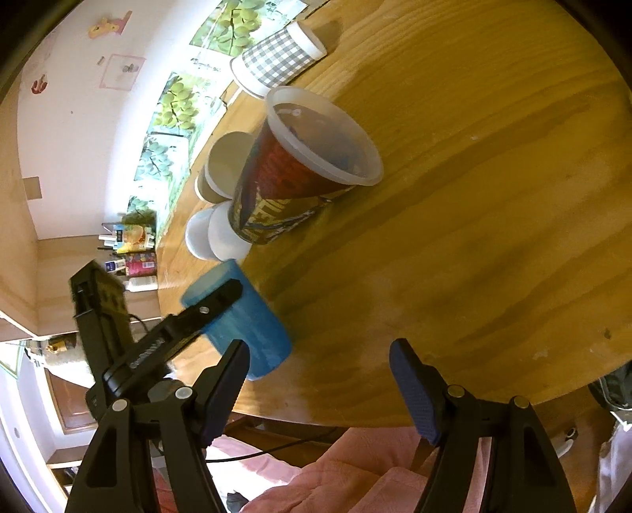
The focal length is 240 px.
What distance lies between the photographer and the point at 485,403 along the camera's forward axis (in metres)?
0.069

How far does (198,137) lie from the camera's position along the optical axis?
37.2 centimetres

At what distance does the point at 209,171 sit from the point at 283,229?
94 millimetres

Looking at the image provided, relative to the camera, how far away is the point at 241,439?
1.494 metres

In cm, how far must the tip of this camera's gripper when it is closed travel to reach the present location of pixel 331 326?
7.6

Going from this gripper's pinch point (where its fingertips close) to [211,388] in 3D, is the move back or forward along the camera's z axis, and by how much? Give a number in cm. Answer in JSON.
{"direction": "back", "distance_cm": 5.2}

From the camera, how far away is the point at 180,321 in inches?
5.52

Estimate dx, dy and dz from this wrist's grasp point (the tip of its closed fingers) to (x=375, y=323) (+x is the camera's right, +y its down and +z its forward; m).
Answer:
(0.040, -0.003, 0.049)

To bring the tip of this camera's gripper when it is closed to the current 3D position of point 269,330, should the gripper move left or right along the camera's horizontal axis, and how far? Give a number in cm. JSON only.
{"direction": "left", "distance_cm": 4.4}

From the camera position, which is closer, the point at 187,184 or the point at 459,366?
the point at 459,366

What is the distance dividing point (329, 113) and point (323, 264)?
124 millimetres

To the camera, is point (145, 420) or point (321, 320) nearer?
point (145, 420)

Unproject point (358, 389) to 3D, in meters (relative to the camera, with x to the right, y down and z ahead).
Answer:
(0.033, 0.094, 0.192)

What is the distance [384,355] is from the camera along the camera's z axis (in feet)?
0.572

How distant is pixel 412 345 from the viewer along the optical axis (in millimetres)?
159

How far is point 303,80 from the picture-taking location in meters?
0.198

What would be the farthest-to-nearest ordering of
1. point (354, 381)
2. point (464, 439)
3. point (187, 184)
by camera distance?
point (187, 184) → point (354, 381) → point (464, 439)

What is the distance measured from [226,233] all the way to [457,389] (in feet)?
0.770

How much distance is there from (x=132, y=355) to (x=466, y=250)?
0.726 feet

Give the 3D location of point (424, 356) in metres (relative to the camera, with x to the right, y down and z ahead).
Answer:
(0.073, 0.055, 0.153)

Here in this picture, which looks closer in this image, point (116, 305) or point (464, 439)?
point (464, 439)

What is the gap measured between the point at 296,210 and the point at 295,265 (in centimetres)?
7.7

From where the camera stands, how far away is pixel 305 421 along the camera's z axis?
0.240 meters

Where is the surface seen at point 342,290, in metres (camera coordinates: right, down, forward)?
(0.018, 0.010, 0.194)

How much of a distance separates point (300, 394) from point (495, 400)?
0.191 meters

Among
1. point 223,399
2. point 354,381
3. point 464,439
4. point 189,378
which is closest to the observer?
point 464,439

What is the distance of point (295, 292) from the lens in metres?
0.229
